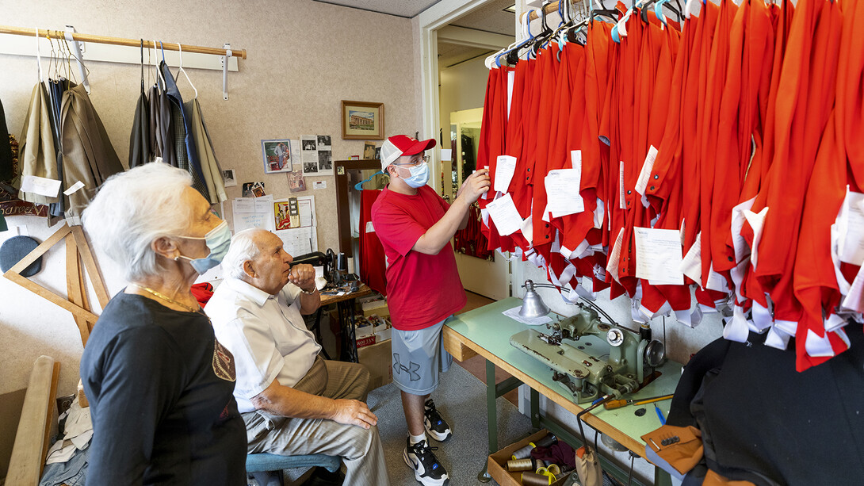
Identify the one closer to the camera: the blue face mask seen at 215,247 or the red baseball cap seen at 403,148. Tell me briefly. the blue face mask
